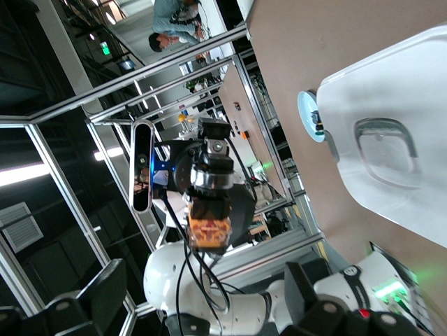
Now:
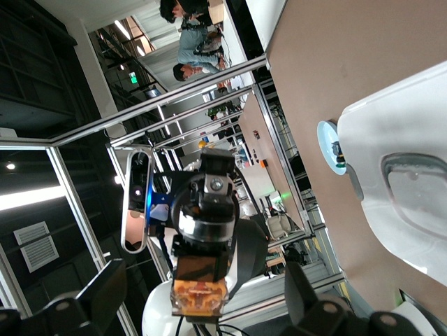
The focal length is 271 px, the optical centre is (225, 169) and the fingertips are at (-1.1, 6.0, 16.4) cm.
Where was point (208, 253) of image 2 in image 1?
[215, 198]
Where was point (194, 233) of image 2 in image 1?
[204, 183]
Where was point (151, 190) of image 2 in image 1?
[153, 158]
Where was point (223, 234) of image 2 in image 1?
[226, 183]
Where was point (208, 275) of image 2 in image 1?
[215, 215]
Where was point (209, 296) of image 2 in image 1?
[216, 232]
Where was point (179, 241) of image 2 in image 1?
[191, 192]
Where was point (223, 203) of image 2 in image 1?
[225, 159]
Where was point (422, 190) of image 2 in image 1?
[386, 149]
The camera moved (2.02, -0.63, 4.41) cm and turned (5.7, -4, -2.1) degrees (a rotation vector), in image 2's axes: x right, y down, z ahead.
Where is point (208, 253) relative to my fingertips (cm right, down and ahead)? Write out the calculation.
In image 1: (215, 198)
Lens distortion: small
With the camera's turn undone = (215, 198) rotated by (-5.7, 4, 2.1) degrees = (232, 226)
Parallax in y = 226 - 253 = -27 px
Pixels from centre = 226 - 169 = 57 px
Depth = (focal length * move down - pixels from centre * move ahead) / parallax = (271 * (-0.63) - 57 * 4.41) / (-27) = (-170.73 - 251.37) / (-27) = -422.1 / (-27) = 15.6 cm
Right of the camera = (x - centre x) * depth / focal length = (208 - 225) * 15.6 / 271 = -1.0 cm
Down from the camera = (y - centre y) * depth / focal length = (253 - 169) * 15.6 / 271 = 4.8 cm
Offset = (right, down, depth) - fingertips = (-1.0, 4.8, 15.6) - (-1.1, 6.0, 16.4) = (0.1, -1.2, -0.8) cm
Would the fingertips close on that exact spot? maybe
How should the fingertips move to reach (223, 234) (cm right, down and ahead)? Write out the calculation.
In image 1: (226, 183)
Lens distortion: small
With the camera's turn undone = (226, 183) rotated by (-5.7, 4, 2.1) degrees = (244, 211)
Parallax in y = 211 - 234 = -23 px
Pixels from centre = 211 - 169 = 42 px
Depth = (focal length * move down - pixels from centre * move ahead) / parallax = (271 * (-0.63) - 42 * 4.41) / (-23) = (-170.73 - 185.22) / (-23) = -355.95 / (-23) = 15.5 cm
Right of the camera = (x - centre x) * depth / focal length = (223 - 225) * 15.5 / 271 = -0.1 cm
Down from the camera = (y - centre y) * depth / focal length = (234 - 169) * 15.5 / 271 = 3.7 cm
Offset = (right, down, depth) - fingertips = (-0.1, 3.7, 15.5) - (-1.1, 6.0, 16.4) = (1.0, -2.3, -0.9) cm
Would the fingertips close on that exact spot? no
